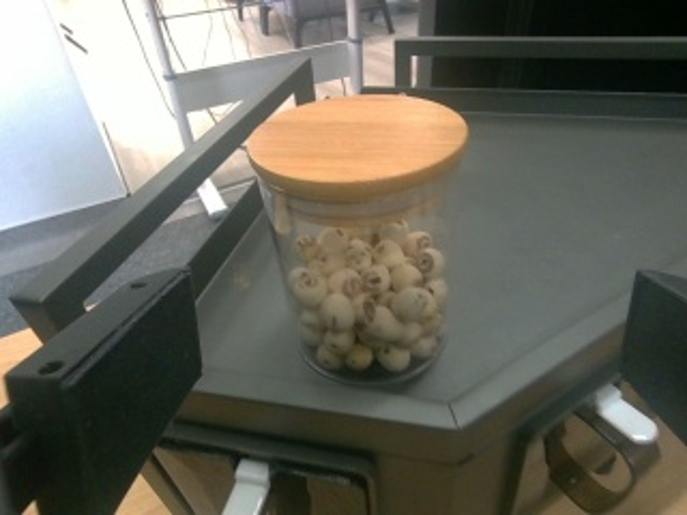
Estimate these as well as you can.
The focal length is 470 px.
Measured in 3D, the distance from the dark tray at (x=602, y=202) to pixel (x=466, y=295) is 11 cm.
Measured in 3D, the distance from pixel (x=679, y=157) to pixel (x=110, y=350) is 34 cm.
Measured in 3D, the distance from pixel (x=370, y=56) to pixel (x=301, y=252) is 294 cm.
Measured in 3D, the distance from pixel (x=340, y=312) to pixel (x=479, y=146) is 22 cm.
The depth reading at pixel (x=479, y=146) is 32 cm.
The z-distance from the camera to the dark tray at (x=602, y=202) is 25 cm.
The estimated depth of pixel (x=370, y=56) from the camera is 281 cm.
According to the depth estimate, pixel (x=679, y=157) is 28 cm from the camera.
